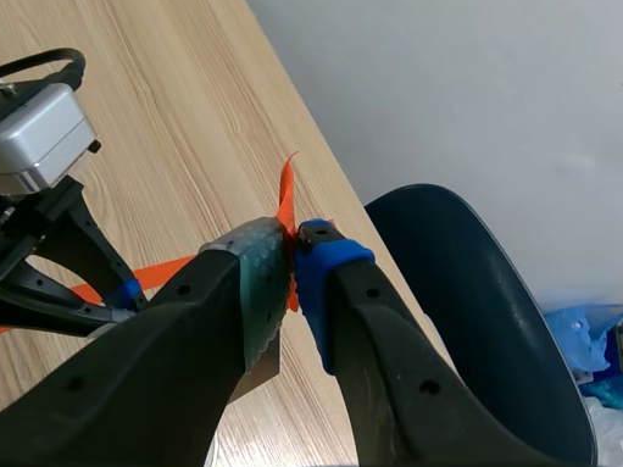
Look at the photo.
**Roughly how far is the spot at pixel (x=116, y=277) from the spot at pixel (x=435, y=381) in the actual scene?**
Roughly 23.5 centimeters

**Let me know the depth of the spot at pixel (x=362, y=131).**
Roughly 117.0 centimeters

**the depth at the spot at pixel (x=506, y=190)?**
Roughly 129.8 centimeters

